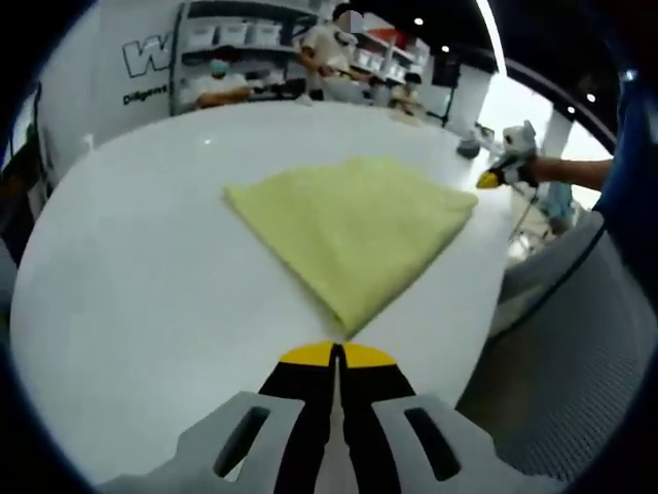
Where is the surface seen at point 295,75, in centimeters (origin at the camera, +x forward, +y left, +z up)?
(232.2, 53.4, 237.7)

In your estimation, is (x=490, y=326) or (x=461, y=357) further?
(x=490, y=326)

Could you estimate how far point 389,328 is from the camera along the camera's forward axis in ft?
0.52

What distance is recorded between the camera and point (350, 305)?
16.8 centimetres

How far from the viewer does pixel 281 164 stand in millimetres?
335

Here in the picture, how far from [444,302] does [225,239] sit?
0.22 metres

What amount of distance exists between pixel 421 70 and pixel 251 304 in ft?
17.75

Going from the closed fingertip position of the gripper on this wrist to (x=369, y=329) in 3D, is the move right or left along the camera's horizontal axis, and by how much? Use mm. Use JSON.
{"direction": "right", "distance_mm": 29}

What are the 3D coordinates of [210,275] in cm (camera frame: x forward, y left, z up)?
(16.3, 10.5, -2.4)

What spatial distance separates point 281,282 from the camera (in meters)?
0.17

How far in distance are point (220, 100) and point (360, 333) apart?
5.773 ft

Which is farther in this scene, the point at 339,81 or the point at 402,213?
the point at 339,81

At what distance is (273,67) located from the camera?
2.05 metres

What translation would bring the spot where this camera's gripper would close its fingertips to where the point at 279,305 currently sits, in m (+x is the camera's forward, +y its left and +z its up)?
(0.034, 0.039, 0.007)

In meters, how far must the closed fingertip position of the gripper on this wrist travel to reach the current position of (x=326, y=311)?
0.04

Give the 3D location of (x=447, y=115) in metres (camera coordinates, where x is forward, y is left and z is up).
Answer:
(1.756, -1.186, 1.367)

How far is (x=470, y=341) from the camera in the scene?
15.5 cm

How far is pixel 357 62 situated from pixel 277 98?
1470mm

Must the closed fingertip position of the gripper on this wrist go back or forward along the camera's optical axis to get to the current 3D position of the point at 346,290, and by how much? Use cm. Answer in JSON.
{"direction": "forward", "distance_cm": 5.3}

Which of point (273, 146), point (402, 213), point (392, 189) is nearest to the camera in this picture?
point (402, 213)

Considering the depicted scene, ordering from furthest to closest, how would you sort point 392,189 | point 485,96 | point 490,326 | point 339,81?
point 485,96
point 339,81
point 392,189
point 490,326

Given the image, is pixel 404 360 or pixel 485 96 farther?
pixel 485 96

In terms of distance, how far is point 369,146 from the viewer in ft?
1.66

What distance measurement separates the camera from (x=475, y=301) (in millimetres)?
191

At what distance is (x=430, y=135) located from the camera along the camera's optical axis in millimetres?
957

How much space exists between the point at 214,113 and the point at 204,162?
58.0cm

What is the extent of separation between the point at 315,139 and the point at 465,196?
1.183ft
